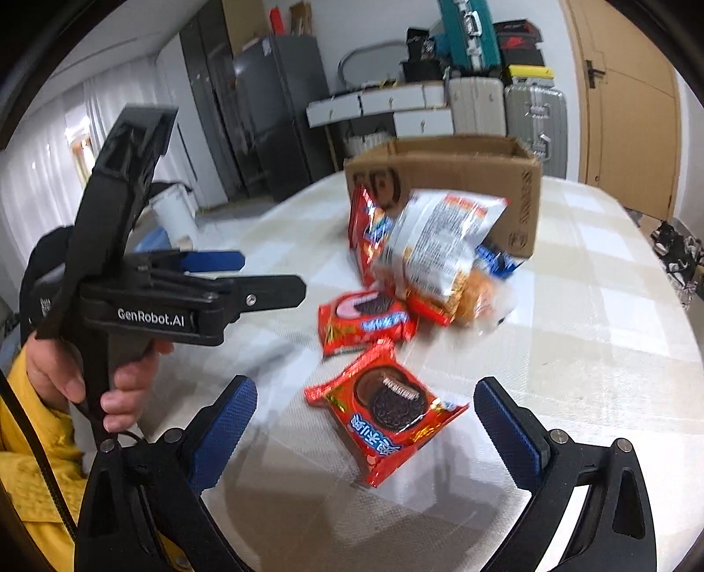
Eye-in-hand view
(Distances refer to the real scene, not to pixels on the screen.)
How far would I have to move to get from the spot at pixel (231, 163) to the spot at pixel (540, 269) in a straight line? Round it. Approximately 326 centimeters.
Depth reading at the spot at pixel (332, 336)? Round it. Approximately 19 centimeters.
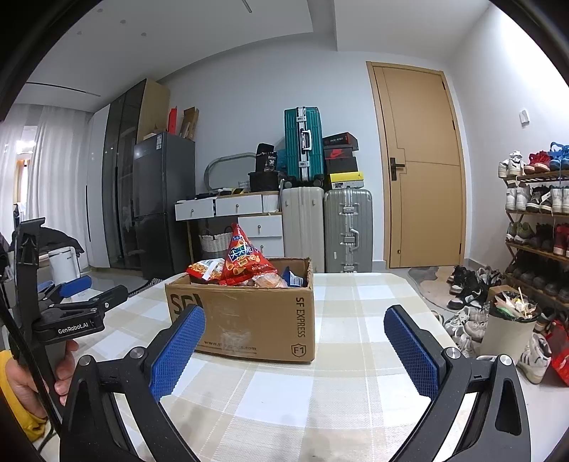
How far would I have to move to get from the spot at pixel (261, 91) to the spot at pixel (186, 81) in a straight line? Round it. Approximately 130 centimeters.
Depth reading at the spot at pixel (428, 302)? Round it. Approximately 143 centimeters.
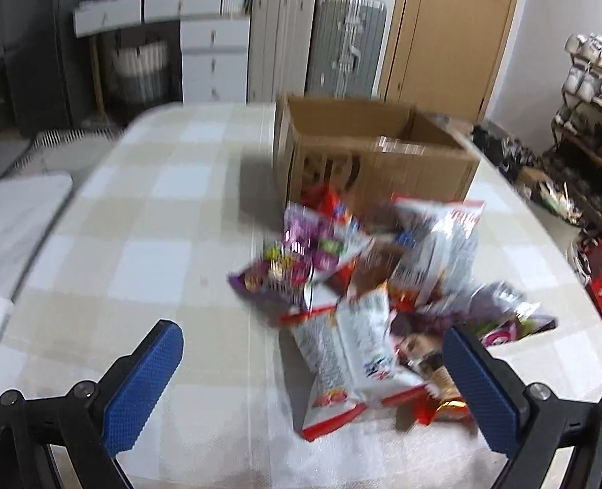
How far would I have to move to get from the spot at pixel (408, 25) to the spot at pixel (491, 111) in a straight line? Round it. Approximately 128 centimeters.
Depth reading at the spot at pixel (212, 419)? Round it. Approximately 20 centimeters.
